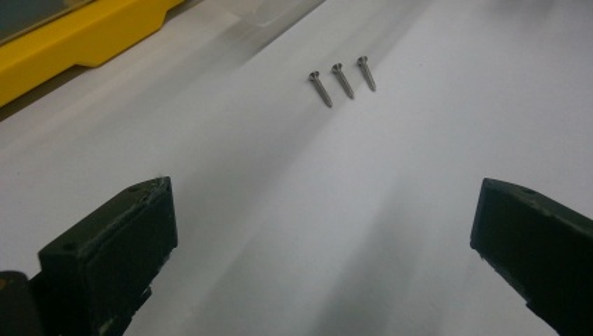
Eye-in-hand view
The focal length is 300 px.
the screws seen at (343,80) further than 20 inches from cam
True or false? false
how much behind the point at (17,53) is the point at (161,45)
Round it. around 2 inches
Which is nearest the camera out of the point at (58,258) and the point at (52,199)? the point at (58,258)
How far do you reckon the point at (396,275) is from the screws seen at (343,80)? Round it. around 4 inches
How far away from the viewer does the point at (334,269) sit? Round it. around 5 inches
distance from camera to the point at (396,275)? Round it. around 5 inches
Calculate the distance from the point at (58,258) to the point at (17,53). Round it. around 6 inches
